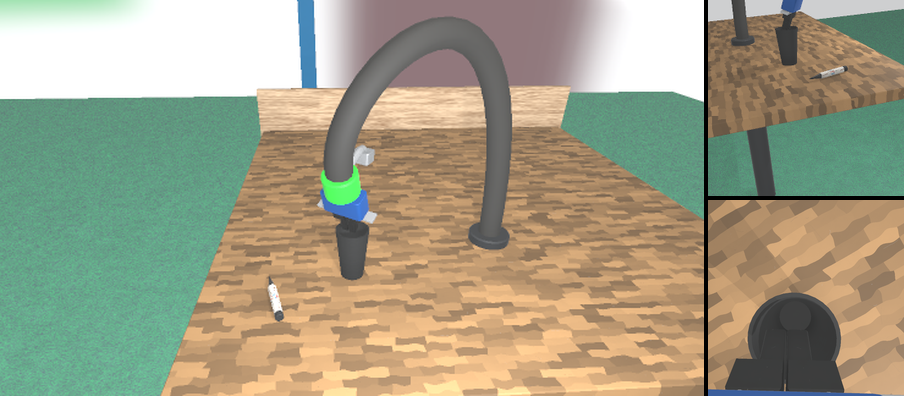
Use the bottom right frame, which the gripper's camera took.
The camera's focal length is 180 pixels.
Prompt: Determine if the end effector, advanced 20 centimeters along its pointing direction, would still be short of the cup.
a. No
b. Yes
Response: a

Prompt: Would you need to slide right to line up with the cup?
a. No
b. Yes
Response: b

